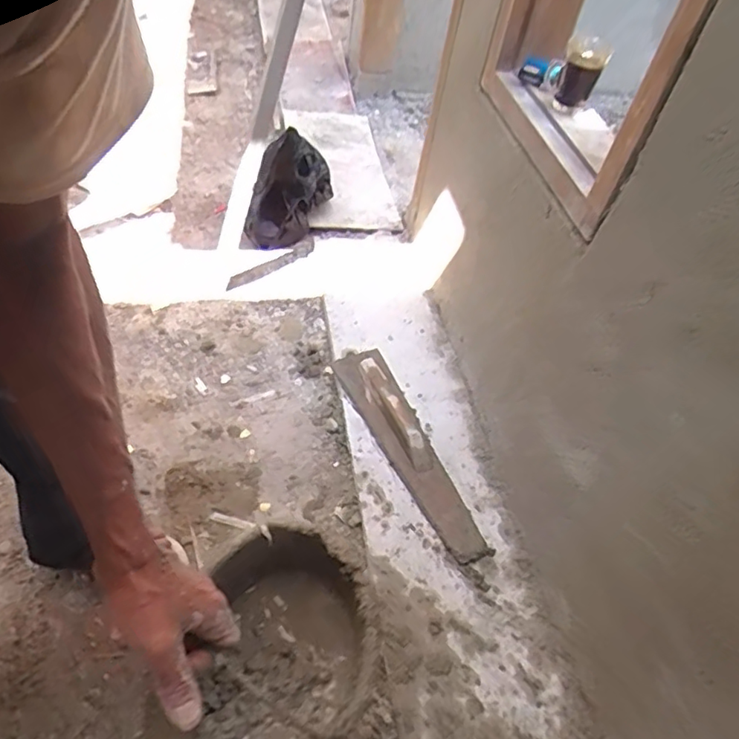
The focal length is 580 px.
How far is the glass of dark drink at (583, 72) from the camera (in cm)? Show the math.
Edge pixels: (595, 36), (561, 106)
True span ≈ 12.3 cm
Span in the image = √((595 − 561)² + (106 − 36)²) = 78 px
Distance = focal length × true span ÷ span in the image = 580 × 12.3 ÷ 78 = 91.5 cm
